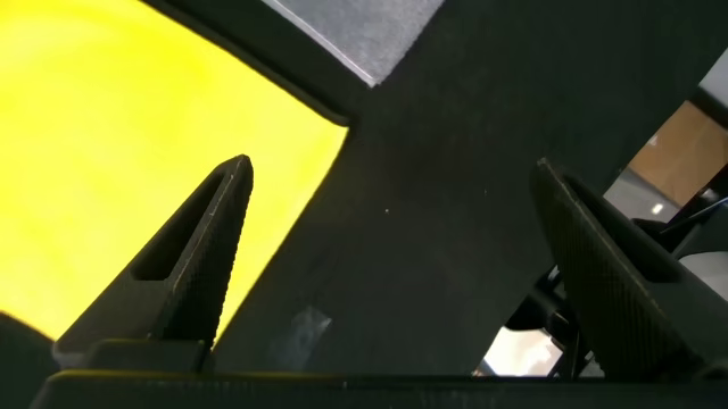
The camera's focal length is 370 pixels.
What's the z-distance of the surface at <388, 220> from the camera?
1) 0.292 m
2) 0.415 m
1) 0.292 m

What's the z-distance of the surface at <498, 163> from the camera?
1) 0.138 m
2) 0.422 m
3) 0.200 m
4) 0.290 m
4) 0.290 m

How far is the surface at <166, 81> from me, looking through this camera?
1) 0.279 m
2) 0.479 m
1) 0.279 m

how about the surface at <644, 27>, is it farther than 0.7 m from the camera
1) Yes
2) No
2) No

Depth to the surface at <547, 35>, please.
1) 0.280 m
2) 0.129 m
1) 0.280 m

